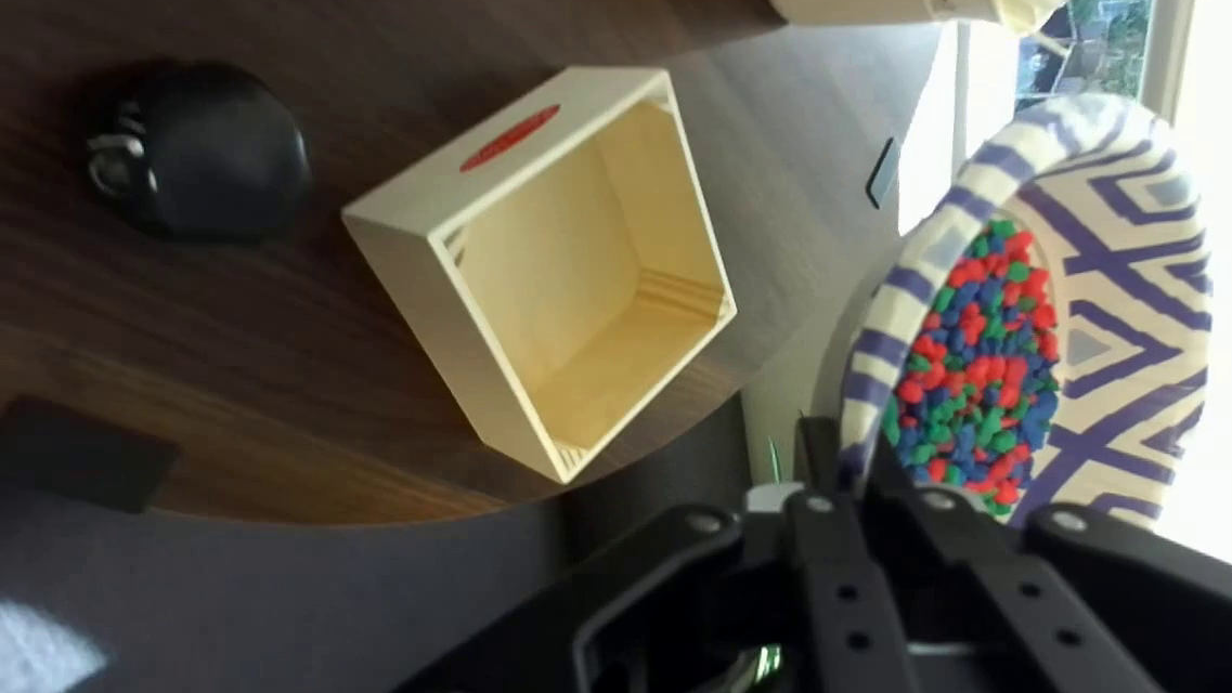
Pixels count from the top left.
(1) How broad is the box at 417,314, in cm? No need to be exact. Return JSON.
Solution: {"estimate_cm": 14}
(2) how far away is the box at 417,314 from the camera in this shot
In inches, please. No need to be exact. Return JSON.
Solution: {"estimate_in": 13}
